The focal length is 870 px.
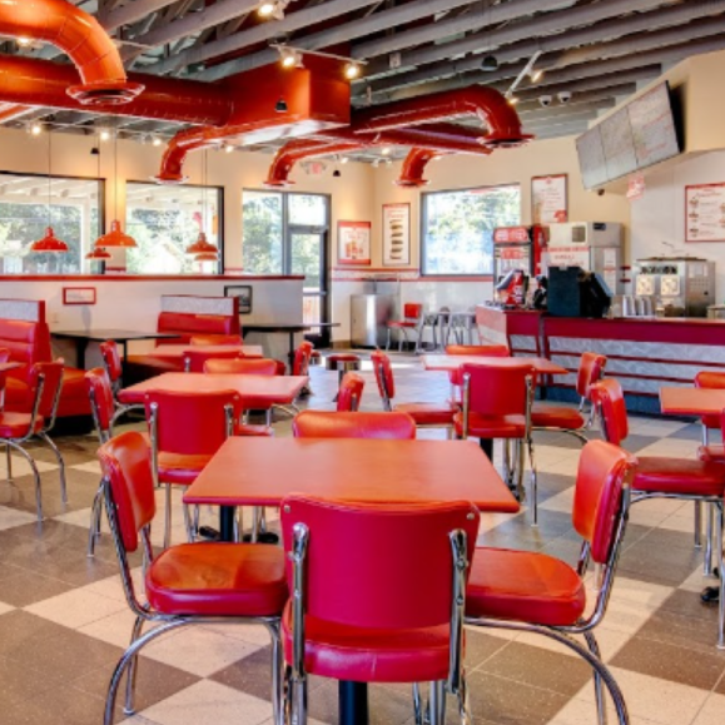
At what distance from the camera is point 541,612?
2247 millimetres

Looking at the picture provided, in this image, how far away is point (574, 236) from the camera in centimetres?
1271

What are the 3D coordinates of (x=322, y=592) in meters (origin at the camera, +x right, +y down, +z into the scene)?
(-0.09, 0.49, 1.88)

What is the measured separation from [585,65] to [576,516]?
28.6ft

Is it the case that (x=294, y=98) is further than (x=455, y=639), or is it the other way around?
(x=294, y=98)

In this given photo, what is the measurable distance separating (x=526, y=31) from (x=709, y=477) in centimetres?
572

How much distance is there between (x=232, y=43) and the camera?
8631 mm

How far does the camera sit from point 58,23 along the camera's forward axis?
20.1 feet

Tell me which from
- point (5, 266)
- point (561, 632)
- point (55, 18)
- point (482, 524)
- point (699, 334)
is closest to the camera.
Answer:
point (561, 632)

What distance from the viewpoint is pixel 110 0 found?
24.4 ft

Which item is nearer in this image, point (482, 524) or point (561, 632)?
point (561, 632)

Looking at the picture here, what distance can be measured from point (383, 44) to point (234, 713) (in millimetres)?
7547

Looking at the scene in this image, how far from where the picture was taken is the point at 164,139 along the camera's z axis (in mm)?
13015

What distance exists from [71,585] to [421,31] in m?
6.53

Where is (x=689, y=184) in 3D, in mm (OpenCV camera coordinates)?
(4062, -2218, 10919)

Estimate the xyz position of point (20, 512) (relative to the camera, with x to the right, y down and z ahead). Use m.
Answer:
(-2.00, 0.88, 5.07)

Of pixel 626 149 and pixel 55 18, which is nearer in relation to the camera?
pixel 55 18

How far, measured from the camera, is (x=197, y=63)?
9876 mm

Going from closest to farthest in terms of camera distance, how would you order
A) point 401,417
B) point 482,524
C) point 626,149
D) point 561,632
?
1. point 561,632
2. point 401,417
3. point 482,524
4. point 626,149

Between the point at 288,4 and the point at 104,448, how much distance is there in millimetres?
6259

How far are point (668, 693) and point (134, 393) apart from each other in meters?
2.65

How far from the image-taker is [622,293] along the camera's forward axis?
1276 cm

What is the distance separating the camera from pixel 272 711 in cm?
276
